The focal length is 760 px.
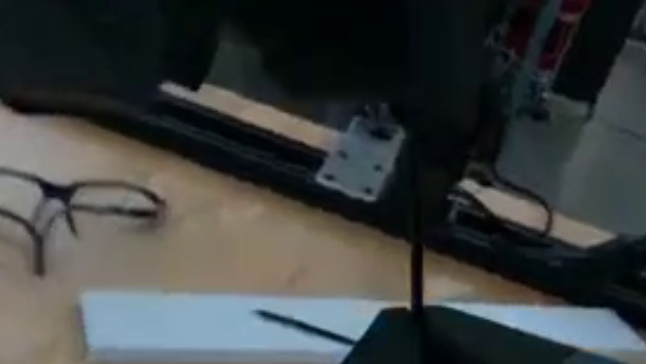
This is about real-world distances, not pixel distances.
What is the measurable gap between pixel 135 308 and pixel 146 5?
29.1 centimetres

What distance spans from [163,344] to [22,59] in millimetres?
286

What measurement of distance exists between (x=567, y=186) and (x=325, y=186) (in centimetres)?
260.5

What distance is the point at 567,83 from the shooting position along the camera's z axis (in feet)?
12.86

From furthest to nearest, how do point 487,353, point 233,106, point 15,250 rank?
point 233,106
point 15,250
point 487,353

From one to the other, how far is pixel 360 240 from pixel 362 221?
0.090 feet

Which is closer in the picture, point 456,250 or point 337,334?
point 337,334

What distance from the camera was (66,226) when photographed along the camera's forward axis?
484 mm

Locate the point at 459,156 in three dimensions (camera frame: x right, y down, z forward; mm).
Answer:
(105, -20, 585)

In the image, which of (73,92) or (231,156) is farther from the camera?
(231,156)

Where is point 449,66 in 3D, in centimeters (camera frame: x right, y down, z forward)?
(2.9, -2.6, 17.4)

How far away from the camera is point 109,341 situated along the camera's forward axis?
15.27 inches

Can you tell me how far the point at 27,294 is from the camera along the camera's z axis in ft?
1.36

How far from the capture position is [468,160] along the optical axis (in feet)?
1.94

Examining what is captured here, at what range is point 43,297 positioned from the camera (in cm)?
41.7

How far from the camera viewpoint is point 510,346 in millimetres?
88

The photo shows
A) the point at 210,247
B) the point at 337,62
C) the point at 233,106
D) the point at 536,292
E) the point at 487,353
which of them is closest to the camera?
the point at 487,353

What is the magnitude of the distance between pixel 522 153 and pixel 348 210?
9.093 feet

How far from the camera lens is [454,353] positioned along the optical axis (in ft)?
0.30

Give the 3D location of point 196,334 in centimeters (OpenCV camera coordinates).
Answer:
(-6.9, 8.3, 41.4)

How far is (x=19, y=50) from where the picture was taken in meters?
0.14

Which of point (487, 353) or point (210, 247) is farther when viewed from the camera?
point (210, 247)

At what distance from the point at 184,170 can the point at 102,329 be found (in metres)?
0.22
